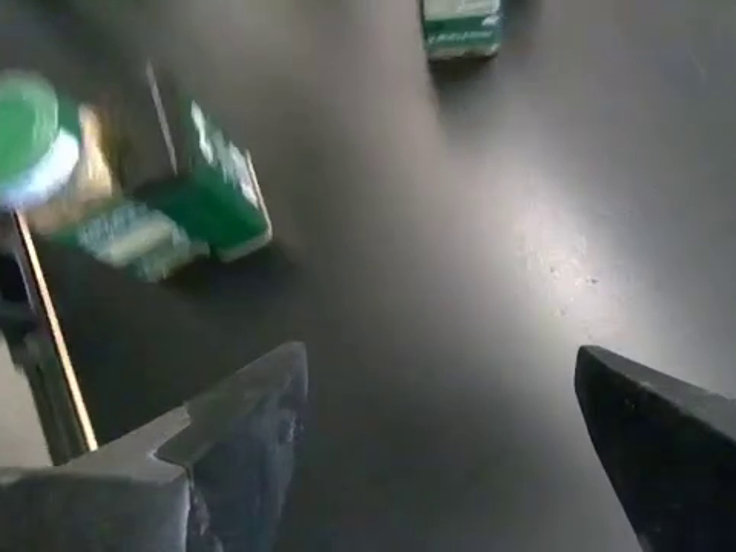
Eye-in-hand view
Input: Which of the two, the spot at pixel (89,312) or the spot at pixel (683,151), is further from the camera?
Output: Farther: the spot at pixel (89,312)
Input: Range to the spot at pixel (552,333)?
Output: Roughly 23.7 cm from the viewpoint.
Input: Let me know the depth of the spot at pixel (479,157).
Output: Looks like 27.0 cm.
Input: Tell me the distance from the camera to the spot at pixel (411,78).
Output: 29.3 cm, roughly.
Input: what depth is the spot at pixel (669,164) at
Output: Roughly 24.5 cm from the viewpoint.
